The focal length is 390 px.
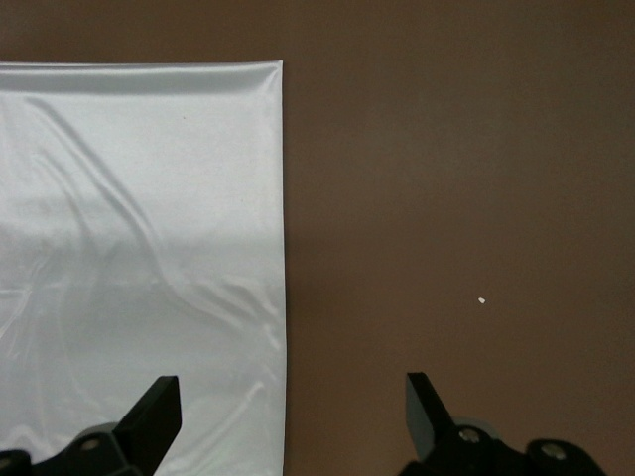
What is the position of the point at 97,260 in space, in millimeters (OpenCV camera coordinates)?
(-348, 33, 598)

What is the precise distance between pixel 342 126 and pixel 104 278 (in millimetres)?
438

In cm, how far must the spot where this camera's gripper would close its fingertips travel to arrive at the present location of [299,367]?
47.0

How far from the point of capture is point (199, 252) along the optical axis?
0.59 m

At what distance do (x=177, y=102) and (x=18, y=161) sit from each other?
10.41 inches

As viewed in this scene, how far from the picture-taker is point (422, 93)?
551 mm

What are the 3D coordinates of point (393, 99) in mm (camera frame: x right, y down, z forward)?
(106, -203, 554)

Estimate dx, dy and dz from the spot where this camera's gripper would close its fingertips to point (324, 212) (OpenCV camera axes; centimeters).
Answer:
(1.8, -10.0, 41.4)

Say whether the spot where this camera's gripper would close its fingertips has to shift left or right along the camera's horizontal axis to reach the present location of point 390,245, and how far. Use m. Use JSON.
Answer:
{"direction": "right", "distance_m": 0.117}

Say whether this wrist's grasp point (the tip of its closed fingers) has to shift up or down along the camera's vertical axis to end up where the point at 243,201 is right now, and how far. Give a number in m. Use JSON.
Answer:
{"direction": "up", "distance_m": 0.117}

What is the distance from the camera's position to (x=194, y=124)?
1.861 ft

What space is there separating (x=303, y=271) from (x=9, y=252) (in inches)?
18.33

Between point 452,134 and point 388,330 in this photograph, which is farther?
point 388,330

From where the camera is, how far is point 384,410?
2.013ft

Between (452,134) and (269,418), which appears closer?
(452,134)

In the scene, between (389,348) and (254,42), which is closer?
(254,42)

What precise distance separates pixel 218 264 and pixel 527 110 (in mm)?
508

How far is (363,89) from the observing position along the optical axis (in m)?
0.55

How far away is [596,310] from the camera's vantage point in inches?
22.82

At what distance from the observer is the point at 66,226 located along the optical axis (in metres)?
0.59

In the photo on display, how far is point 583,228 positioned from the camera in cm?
56.5

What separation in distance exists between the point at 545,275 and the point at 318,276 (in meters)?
0.34

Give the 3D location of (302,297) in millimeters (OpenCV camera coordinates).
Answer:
(-28, 91, 596)

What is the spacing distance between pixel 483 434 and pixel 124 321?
624 millimetres

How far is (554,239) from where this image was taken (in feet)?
1.87
